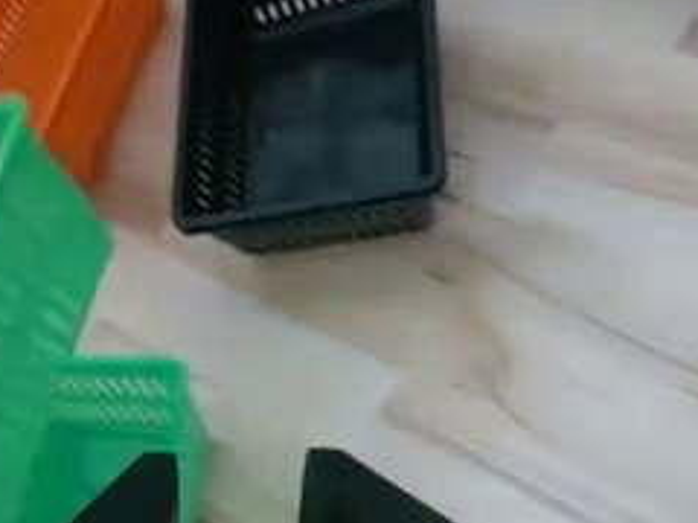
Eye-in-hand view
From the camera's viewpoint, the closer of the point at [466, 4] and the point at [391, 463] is the point at [391, 463].
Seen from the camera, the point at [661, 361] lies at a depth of 0.384 metres.
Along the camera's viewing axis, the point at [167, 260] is 0.467 metres out.
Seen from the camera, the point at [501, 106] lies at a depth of 0.457 metres.
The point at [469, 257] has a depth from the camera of 0.425 metres.
